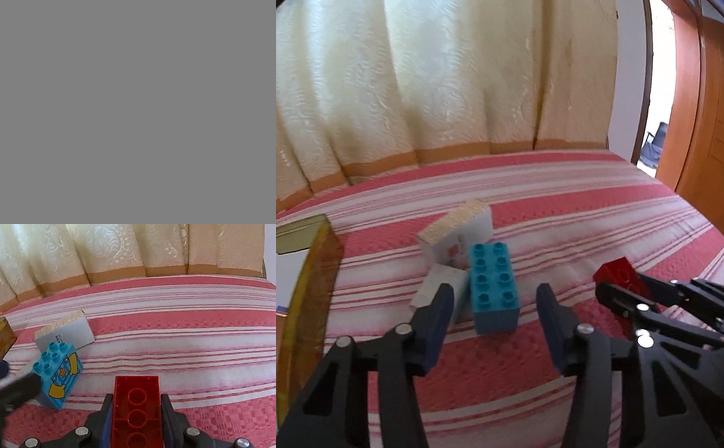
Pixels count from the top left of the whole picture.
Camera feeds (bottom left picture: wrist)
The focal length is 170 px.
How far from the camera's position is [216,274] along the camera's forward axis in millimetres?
411

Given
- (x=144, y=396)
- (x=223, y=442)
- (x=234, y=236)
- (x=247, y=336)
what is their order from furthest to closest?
(x=234, y=236) > (x=247, y=336) > (x=144, y=396) > (x=223, y=442)

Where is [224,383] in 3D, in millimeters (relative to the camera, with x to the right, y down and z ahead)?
(89, 45, 152)

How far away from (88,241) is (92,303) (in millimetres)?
173

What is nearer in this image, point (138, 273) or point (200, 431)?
point (200, 431)

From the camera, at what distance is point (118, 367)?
187mm

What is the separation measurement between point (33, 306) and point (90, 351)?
31.8 centimetres

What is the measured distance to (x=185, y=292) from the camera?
327 millimetres

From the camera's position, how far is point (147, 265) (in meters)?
0.412

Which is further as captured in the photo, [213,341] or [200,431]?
[213,341]

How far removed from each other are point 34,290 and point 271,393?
22.38 inches

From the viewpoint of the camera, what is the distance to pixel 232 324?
0.751 ft

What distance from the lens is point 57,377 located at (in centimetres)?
14.9

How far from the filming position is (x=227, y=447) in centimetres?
6.0

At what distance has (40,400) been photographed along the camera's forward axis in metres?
0.144

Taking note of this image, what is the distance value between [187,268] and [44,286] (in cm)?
40.2

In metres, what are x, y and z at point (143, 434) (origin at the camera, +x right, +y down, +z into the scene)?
(0.003, 0.055, 0.084)
